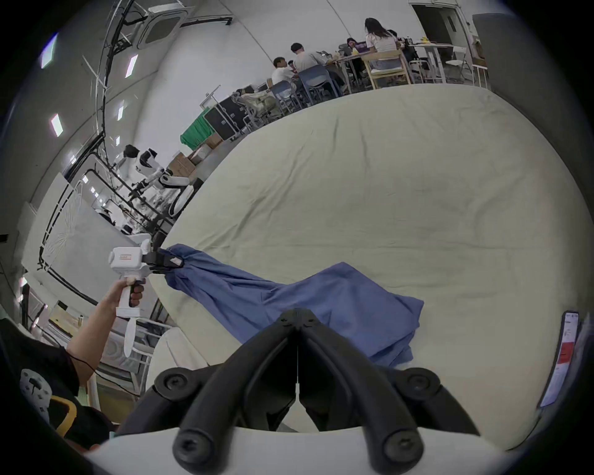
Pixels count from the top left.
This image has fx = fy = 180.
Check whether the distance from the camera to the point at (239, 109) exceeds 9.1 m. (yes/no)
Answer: no
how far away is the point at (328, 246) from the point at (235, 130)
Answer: about 5.6 m
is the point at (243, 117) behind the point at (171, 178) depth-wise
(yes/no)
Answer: yes
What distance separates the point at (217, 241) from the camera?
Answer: about 0.6 m
